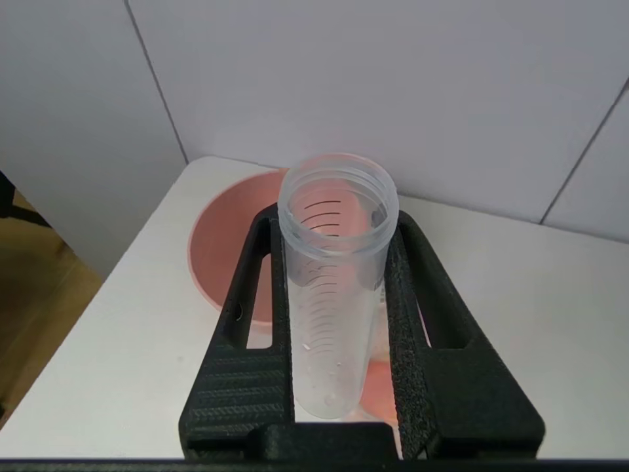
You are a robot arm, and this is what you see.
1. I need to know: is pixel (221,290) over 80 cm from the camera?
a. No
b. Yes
a
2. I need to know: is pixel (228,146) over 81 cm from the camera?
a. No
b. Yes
a
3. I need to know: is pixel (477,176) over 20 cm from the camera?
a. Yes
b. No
a
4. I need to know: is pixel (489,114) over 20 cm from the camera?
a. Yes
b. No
a
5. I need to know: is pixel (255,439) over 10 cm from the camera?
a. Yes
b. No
b
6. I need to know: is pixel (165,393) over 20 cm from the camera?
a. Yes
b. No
a
